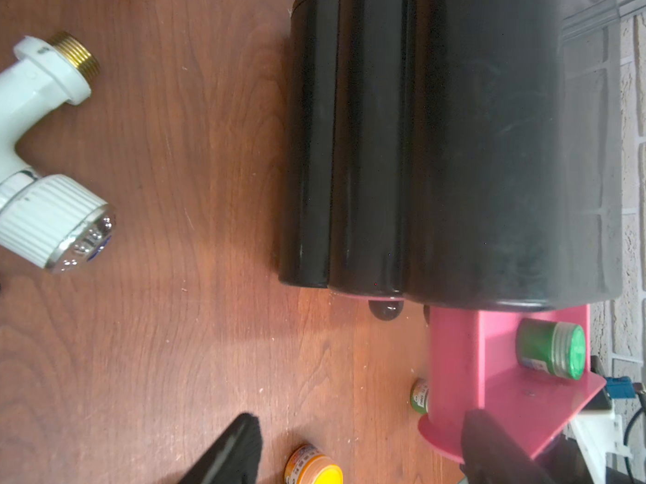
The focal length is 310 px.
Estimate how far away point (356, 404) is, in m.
0.293
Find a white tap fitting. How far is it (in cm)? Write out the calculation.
Location: (52, 222)
Edges: (6, 69), (25, 258)
Apparent size = sqrt((25 - 6)^2 + (258 - 69)^2) = 190 px
True size ≈ 7.7 cm
Depth = focal length * true size / apparent size = 310 * 7.7 / 190 = 12.6 cm
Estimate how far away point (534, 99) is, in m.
0.115
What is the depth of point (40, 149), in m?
0.153
